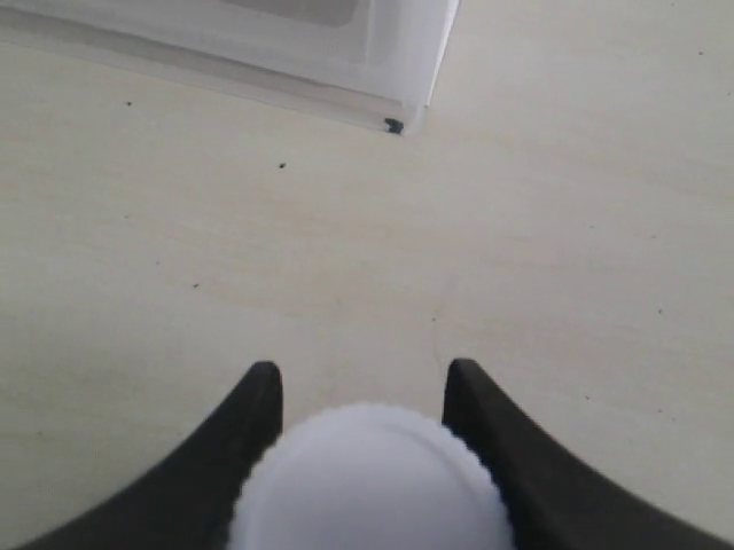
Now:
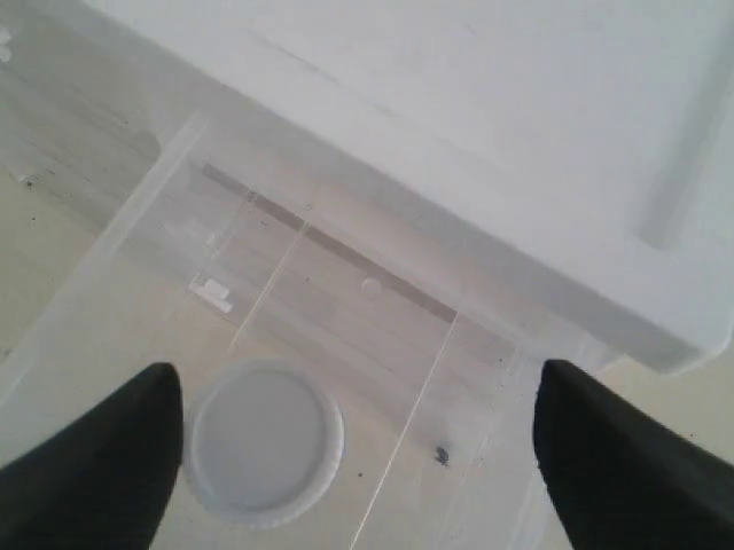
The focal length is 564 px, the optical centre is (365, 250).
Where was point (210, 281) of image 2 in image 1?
out of view
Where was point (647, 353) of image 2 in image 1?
out of view
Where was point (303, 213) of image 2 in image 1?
out of view
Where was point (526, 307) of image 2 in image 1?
out of view
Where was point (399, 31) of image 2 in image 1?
out of view
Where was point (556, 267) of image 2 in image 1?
out of view
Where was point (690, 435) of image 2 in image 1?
[693, 65]
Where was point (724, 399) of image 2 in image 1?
[712, 31]
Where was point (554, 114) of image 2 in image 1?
out of view
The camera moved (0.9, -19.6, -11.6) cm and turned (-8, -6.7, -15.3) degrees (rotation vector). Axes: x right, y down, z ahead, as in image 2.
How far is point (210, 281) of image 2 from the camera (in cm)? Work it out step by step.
Match in image 1: out of view, so can't triangulate
Depth ≈ 33.5 cm
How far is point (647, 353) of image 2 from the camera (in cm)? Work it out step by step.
Match in image 1: out of view, so can't triangulate
Depth ≈ 13.8 cm
